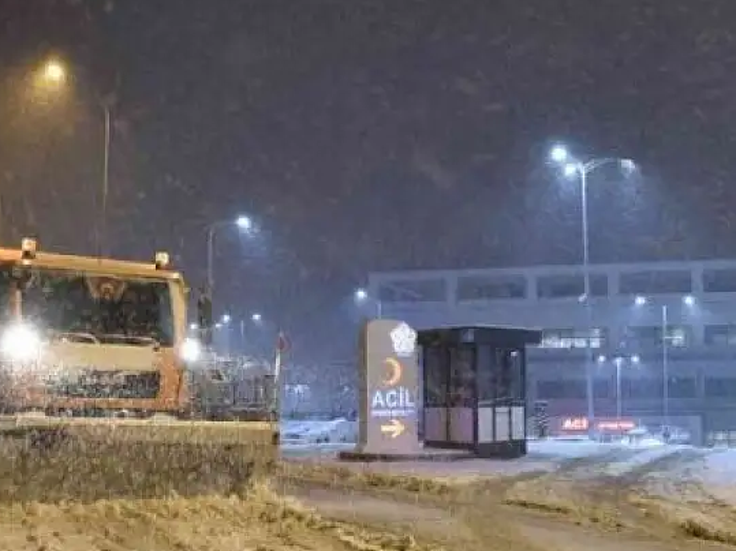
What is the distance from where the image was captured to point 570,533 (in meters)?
13.5

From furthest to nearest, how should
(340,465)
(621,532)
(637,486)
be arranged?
(340,465) > (637,486) > (621,532)

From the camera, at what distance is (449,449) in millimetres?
29222

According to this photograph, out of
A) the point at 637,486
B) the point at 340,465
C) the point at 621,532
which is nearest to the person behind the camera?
the point at 621,532

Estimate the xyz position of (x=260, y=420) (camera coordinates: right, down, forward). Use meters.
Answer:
(-1.42, 1.94, 16.28)

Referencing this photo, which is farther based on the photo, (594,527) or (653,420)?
(653,420)

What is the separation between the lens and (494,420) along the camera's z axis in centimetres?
2863

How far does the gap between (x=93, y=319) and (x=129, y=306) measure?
517 millimetres

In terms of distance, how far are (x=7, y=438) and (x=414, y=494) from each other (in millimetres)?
6670

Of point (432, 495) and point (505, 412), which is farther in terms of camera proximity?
point (505, 412)

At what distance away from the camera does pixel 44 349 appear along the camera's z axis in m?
15.9

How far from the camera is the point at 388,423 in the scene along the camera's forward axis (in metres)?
27.3

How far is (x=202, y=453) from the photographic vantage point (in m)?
15.6

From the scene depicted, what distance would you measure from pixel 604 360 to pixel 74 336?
63573mm

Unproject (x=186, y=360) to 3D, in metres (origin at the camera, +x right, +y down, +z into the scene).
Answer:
(-2.43, 1.16, 16.68)

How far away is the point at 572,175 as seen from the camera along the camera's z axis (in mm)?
44611

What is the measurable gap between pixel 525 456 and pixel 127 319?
1478cm

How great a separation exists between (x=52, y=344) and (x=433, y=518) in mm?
5372

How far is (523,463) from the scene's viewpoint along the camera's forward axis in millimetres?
26300

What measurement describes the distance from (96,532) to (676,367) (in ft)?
218

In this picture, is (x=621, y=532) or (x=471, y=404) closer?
(x=621, y=532)

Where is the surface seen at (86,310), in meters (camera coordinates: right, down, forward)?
(-3.67, 0.47, 16.43)

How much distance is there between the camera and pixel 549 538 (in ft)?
42.8
